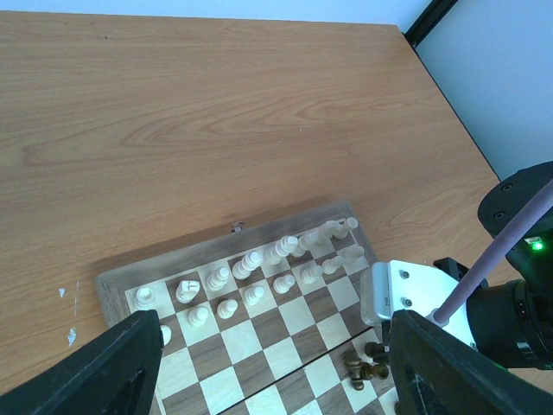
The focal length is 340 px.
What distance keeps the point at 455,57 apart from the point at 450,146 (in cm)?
23.5

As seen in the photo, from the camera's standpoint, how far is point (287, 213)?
0.410m

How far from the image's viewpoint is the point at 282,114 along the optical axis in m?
0.476

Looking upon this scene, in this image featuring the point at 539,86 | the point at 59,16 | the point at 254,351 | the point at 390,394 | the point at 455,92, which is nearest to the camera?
the point at 254,351

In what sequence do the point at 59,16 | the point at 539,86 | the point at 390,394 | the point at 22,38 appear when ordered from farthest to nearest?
1. the point at 539,86
2. the point at 59,16
3. the point at 22,38
4. the point at 390,394

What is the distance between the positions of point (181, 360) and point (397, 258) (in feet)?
0.971

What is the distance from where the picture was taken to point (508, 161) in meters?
0.654

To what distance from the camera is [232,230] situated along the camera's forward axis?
0.364 m

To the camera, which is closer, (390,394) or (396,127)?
(390,394)

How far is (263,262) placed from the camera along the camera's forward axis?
0.345 m

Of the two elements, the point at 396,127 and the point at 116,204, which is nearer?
the point at 116,204

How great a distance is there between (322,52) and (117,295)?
19.53 inches

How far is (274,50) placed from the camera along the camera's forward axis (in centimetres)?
52.8

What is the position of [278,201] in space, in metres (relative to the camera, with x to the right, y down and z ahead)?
(0.006, -0.010, 0.413)

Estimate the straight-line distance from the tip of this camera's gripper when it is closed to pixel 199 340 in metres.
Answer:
0.221

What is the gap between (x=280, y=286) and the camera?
0.331m

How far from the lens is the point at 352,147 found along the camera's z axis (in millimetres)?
501

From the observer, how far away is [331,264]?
35.5cm

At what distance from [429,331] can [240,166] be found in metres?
0.356

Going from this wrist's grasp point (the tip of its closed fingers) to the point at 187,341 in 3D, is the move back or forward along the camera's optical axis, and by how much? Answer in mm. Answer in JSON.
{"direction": "forward", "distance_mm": 193}

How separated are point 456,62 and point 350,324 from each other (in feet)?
2.043

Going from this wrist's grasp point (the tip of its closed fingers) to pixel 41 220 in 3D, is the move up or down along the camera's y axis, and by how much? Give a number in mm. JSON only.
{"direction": "up", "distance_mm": 24}

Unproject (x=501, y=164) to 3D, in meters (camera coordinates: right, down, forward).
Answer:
(0.454, -0.088, 0.666)

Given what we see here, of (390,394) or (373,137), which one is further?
(373,137)

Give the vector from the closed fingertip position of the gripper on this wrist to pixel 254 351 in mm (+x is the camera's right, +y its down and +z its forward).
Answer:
(-18, 94, 209)

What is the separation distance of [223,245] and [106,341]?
26.6 cm

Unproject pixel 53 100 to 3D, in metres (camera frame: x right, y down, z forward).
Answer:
(-0.238, -0.117, 0.361)
